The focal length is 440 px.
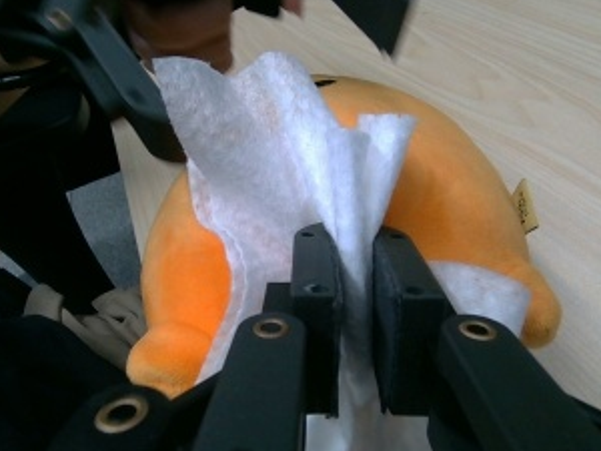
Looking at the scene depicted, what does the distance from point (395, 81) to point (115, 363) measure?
281 mm

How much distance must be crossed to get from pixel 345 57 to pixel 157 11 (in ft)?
0.69

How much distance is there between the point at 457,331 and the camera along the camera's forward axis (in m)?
0.07

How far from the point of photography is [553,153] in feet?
0.74

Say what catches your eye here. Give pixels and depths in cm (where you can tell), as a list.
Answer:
- crumpled white wipe (281,157): 11.3 cm
- toy (461,205)

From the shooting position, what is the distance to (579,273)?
18.0cm

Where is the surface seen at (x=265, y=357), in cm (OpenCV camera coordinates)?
(-0.5, 1.8, 6.1)

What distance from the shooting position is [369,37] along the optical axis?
15.7 centimetres

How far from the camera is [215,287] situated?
10.6 cm

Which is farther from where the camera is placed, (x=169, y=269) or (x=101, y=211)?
(x=101, y=211)

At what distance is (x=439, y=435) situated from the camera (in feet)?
0.23

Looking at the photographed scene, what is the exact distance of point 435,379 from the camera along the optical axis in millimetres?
71

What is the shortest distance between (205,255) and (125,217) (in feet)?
4.83

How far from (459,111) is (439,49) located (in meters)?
0.08

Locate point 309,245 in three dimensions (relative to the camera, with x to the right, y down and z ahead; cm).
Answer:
(0.2, 0.4, 9.0)

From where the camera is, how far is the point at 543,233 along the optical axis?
0.20m

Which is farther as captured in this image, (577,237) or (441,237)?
(577,237)

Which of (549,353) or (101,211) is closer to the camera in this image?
(549,353)
